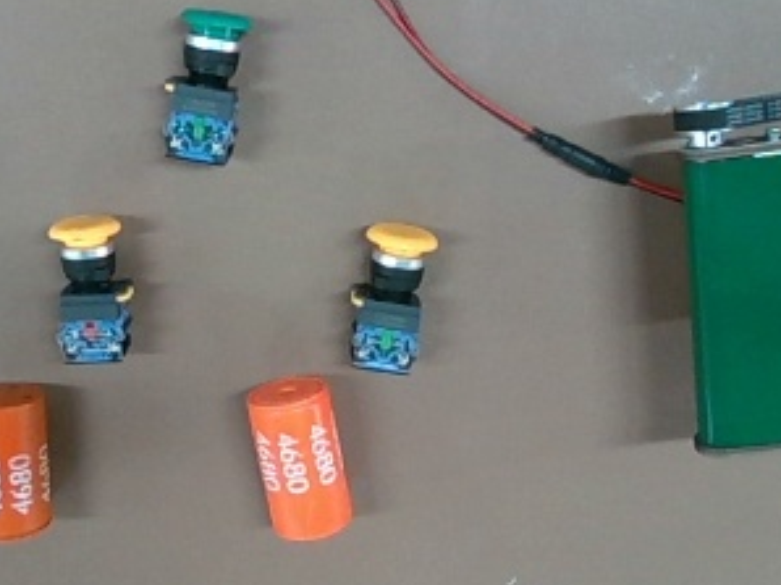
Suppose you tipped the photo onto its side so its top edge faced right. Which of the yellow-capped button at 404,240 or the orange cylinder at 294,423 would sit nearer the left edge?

The orange cylinder.

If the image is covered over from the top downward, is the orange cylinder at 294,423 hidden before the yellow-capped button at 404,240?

No.

